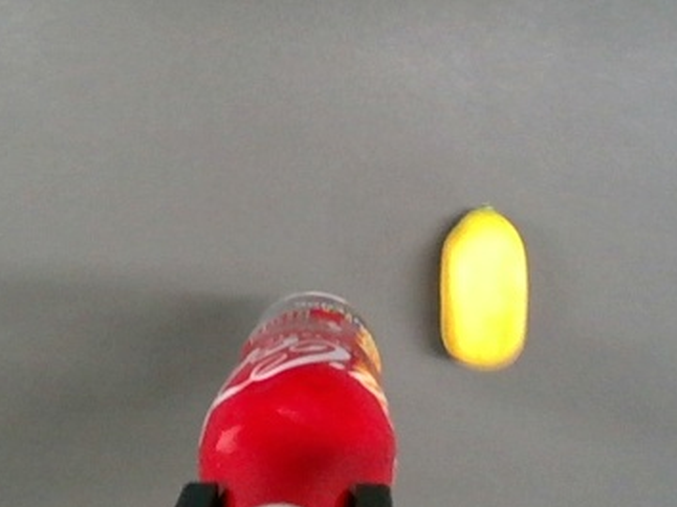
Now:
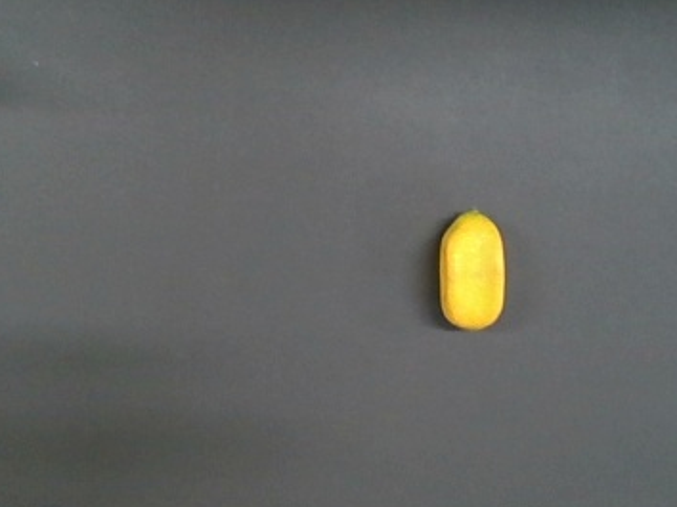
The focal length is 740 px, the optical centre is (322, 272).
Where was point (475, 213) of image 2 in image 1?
[488, 210]
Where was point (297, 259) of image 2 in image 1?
[254, 265]
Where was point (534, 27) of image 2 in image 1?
out of view
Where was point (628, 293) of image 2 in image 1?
out of view
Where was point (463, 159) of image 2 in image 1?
[476, 138]
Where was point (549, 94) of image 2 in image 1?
[595, 51]
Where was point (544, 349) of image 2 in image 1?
[575, 387]
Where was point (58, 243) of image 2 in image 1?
out of view
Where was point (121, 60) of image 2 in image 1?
out of view
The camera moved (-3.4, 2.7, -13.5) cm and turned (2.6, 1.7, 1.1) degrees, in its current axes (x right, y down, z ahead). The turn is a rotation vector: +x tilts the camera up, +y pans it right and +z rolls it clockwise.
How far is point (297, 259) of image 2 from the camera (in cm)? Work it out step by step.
Match in image 1: (254, 265)
Lens distortion: small
With the camera's turn undone = (254, 265) rotated by (-2.6, -1.7, -1.1) degrees = (232, 300)
Disparity in x = 232 - 297 = -65 px
Pixels from centre = 232 - 322 = -90 px
Depth = (focal length · move right - pixels from centre · move ahead) / disparity = (740 · (-3.4) - (-90) · (-13.5)) / (-65) = (-2516 - 1215) / (-65) = -3731 / (-65) = 57.4 cm
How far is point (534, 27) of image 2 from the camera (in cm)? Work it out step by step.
Match in image 1: out of view, so can't triangulate
Estimated depth ≈ 54.8 cm
